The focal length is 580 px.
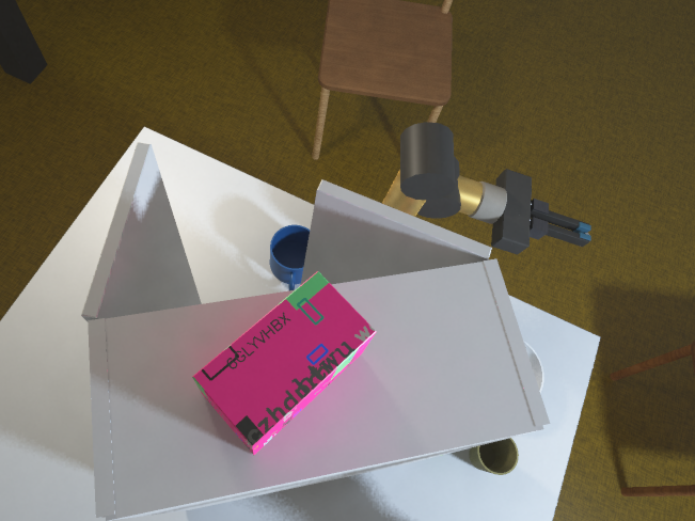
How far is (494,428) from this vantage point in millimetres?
514

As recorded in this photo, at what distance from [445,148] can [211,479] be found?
541 mm

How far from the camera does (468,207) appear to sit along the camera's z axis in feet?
3.246

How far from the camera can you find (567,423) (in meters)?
1.102

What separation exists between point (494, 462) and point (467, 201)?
466 millimetres

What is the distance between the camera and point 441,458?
1047mm

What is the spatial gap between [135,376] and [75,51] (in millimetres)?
2268

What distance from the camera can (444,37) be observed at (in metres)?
2.002

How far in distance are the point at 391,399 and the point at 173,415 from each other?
7.27 inches

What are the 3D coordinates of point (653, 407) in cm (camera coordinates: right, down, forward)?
(107.4, 51.4, 208.6)

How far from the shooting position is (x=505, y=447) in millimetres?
1022

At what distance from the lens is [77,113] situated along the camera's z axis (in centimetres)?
222.5

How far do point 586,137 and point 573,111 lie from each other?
134 millimetres

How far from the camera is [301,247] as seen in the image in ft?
3.805

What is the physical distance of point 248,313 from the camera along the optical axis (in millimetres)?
523

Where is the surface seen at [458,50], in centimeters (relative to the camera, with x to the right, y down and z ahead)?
(49.4, -93.4, 259.6)

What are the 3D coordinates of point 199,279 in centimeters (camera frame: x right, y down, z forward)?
(-28.4, 3.6, 111.1)
